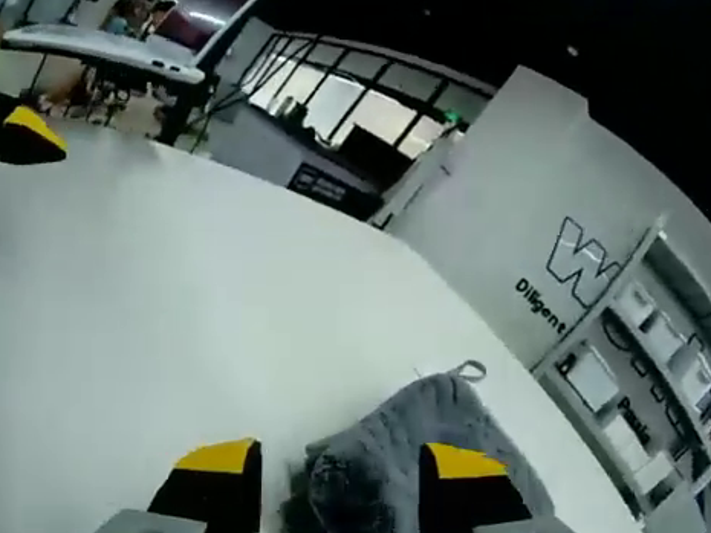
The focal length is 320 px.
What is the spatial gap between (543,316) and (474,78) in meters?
2.758

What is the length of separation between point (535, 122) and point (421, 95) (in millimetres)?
1813

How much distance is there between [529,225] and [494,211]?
1.019ft

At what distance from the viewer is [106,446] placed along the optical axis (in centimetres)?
9.1

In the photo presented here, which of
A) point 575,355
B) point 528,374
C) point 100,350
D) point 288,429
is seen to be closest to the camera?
point 100,350

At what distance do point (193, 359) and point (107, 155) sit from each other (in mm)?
310

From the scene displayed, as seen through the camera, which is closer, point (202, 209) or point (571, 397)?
point (202, 209)

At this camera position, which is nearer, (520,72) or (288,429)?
(288,429)

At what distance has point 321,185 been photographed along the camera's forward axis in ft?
7.520

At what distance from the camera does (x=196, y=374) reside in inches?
6.39

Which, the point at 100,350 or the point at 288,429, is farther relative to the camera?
the point at 288,429

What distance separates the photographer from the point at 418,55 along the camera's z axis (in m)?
3.580

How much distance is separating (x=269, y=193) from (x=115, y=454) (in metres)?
0.524

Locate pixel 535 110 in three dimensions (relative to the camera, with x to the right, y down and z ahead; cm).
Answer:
(156.9, -138.0, 226.2)

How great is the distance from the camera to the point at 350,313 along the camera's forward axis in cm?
36.5

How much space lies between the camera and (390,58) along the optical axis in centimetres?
390.6

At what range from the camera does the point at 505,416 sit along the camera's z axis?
41.5cm

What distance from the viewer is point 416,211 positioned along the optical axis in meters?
2.709

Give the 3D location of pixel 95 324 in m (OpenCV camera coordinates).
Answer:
(-0.145, 0.029, 0.136)

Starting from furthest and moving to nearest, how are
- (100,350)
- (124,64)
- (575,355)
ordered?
(575,355) > (124,64) > (100,350)

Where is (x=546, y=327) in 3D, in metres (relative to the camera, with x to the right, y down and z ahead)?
(1.470, 0.428, 2.141)

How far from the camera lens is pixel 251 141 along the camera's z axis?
237.0 centimetres

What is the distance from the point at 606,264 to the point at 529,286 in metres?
0.680
